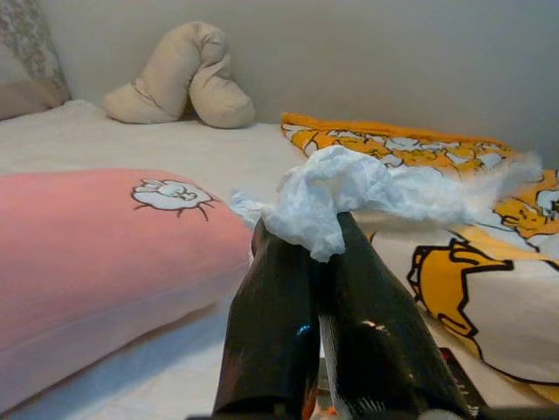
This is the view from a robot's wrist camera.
Determine the additional camera distance of the spot at (396,152) over the crumpled white tissue seen at (349,187). In centimeters, please. Just the number. 86.1
between the spot at (382,206) and the spot at (474,265) which is further from camera spot at (474,265)
How much deeper does the spot at (450,347) sit in the image than the spot at (314,158)? In centimeters, please. Just the number. 26.6
What is the Euclidean distance between the spot at (314,158) and the crumpled white tissue seen at (349,187)? In centimeters, please. Just the number. 1.1
I'd like the distance from the camera to the spot at (141,382). In centimeters, please. Just the number. 29.4
Is the spot at (154,139) more distant from the camera than 200 cm? Reply YES or NO. NO
how far apart the spot at (382,206) and the spot at (474,265)
In centimeters, please. Just the number. 29.4
